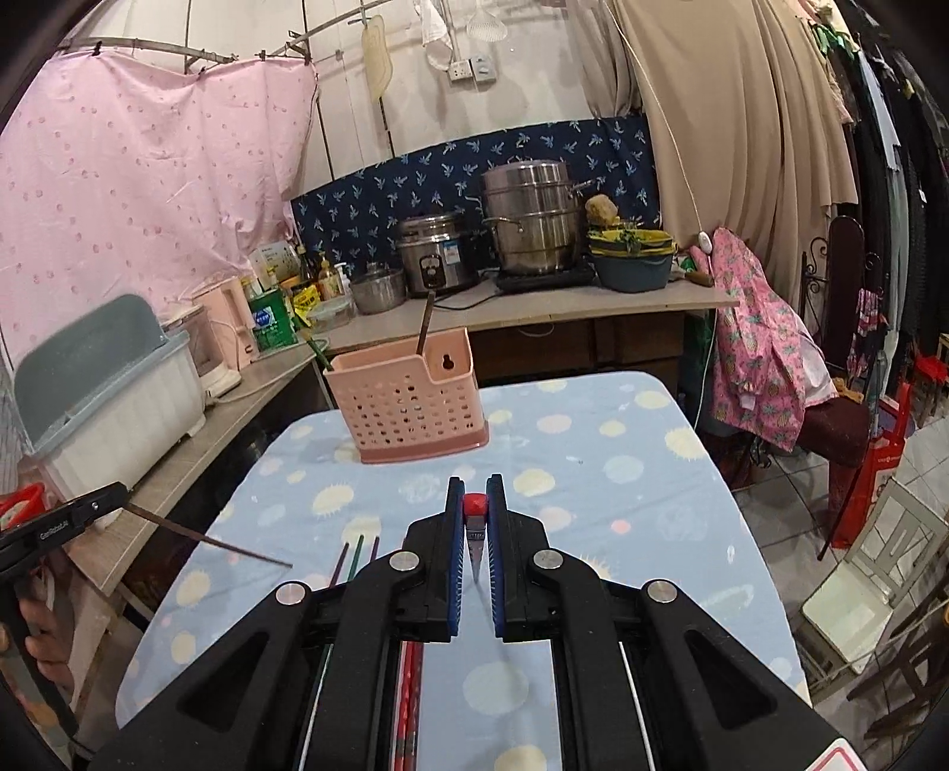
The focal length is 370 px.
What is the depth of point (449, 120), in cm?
113.1
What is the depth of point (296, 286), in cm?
115.4
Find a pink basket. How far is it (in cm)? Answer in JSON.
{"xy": [407, 405], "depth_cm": 45.1}
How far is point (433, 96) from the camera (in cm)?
107.9
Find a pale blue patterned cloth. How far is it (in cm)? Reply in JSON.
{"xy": [601, 456], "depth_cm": 41.4}
